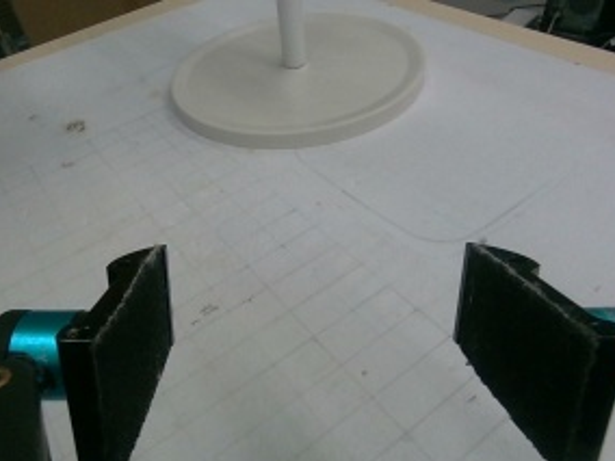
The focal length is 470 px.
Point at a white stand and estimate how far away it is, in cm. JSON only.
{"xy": [258, 98], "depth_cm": 35.9}
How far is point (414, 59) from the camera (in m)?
0.368
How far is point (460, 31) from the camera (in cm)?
41.9
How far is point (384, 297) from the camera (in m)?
0.231
